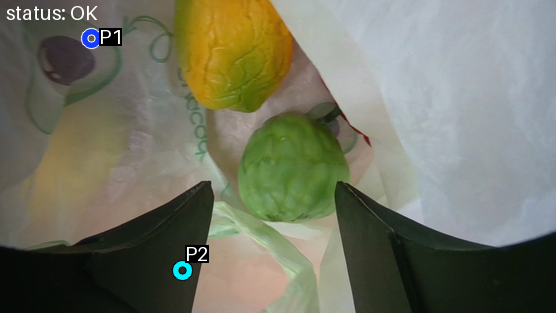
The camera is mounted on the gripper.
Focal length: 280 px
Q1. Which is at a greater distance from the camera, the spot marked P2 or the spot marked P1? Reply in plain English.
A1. Measured from the camera, the farther of the spot marked P2 and the spot marked P1 is the spot marked P1.

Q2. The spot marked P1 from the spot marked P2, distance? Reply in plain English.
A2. The actual distance between the spot marked P1 and the spot marked P2 is close to 140 mm.

